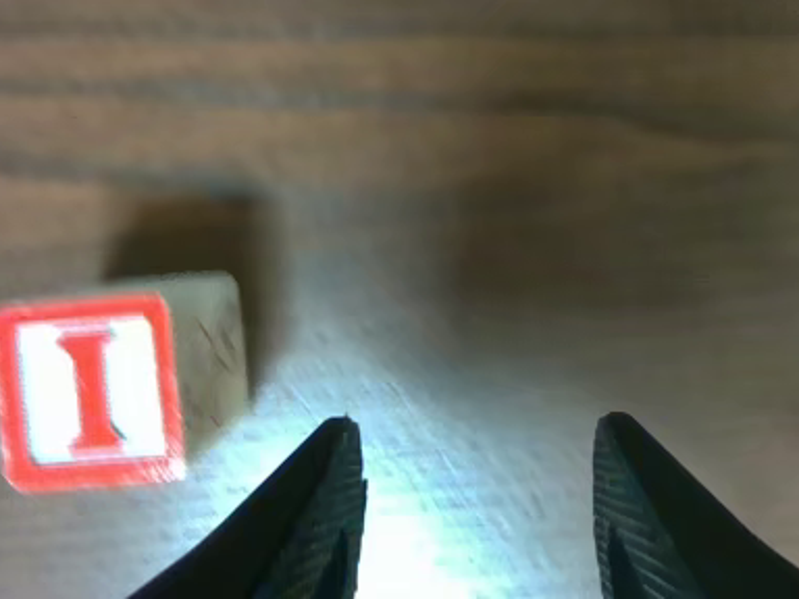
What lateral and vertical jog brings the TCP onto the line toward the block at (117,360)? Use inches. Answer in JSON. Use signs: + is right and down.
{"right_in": -2.2, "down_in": -0.3}
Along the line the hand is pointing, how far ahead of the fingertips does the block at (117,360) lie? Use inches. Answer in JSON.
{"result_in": 0.6}
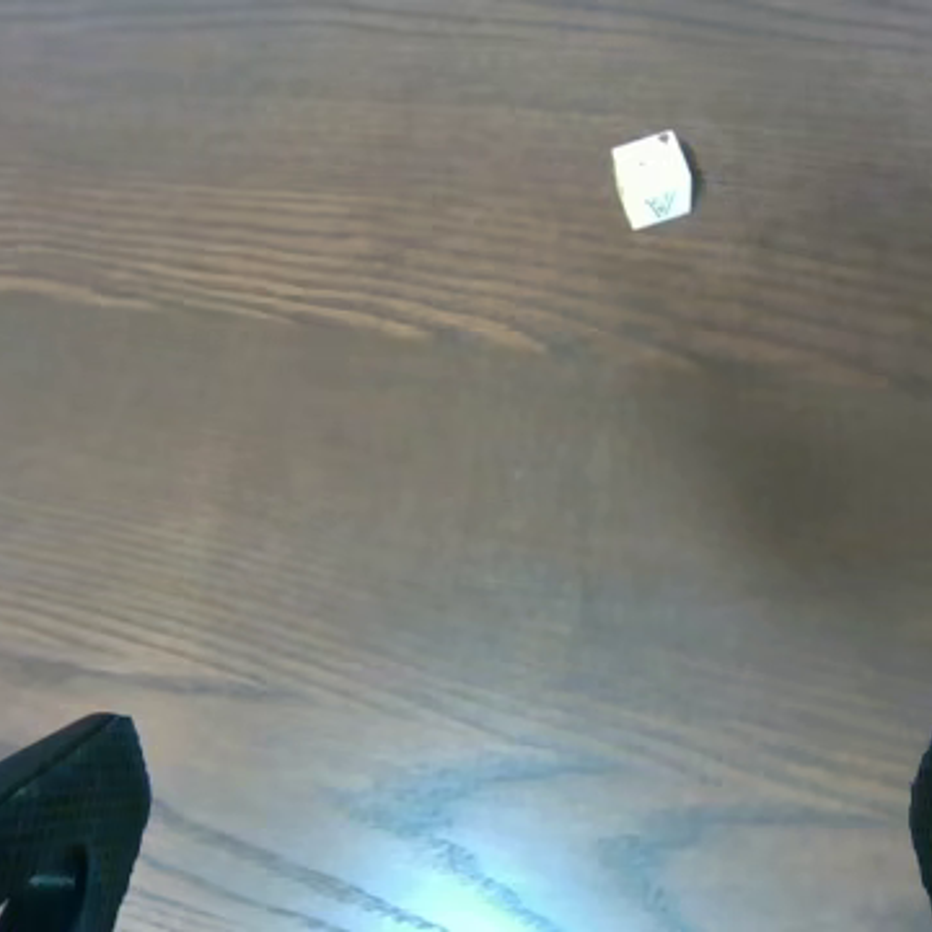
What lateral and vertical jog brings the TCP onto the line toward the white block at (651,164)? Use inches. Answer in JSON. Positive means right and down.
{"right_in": 2.4, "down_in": -1.0}
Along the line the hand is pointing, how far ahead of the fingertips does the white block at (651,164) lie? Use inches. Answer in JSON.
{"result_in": 13.8}
